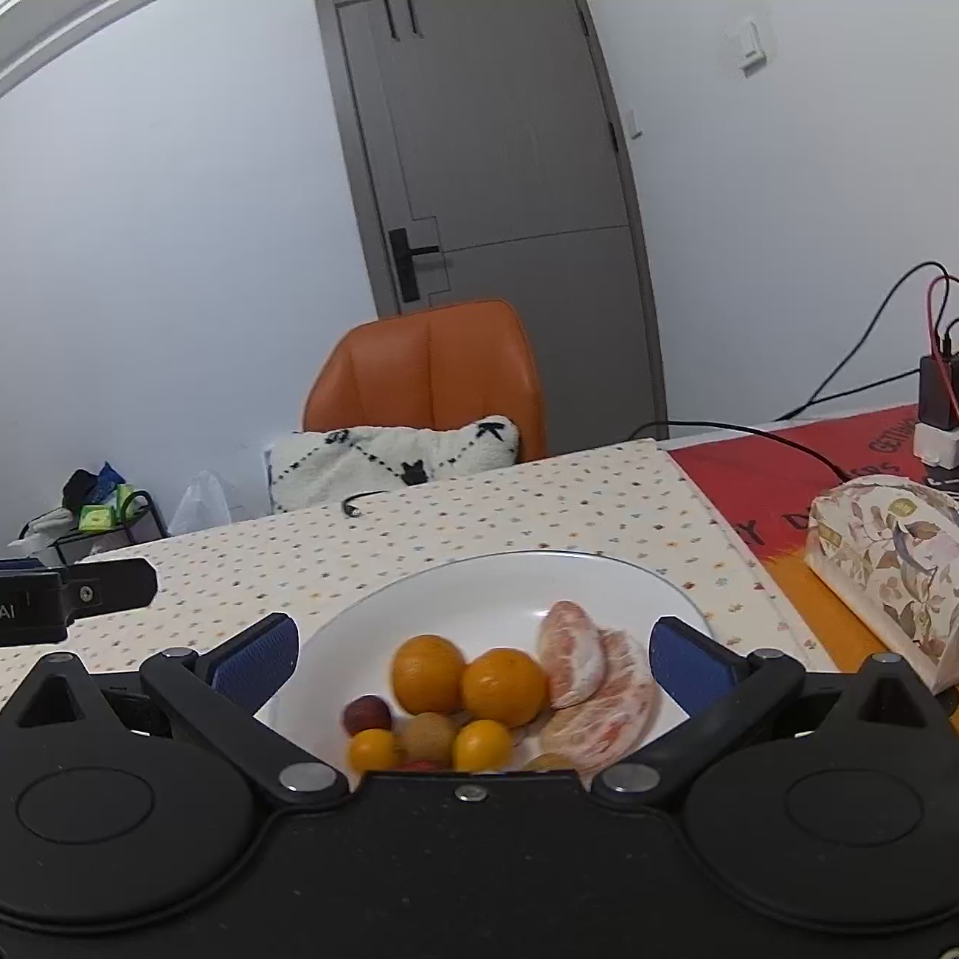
**Suppose the floral tissue box at 912,561 doesn't move. Would the white plate at 485,600 have to travel farther from the camera or closer to the camera to reach it?**
Closer

**Is the peeled pomelo segment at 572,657 over 4 cm wide? Reply YES or NO.**
NO

**Someone wants to drag the floral tissue box at 912,561 to the white plate at 485,600. Do they drag it right or left in the picture?**
Left

**In terms of the image's left and right, which way does the peeled pomelo segment go to reach the floral tissue box at 912,561?**
Right

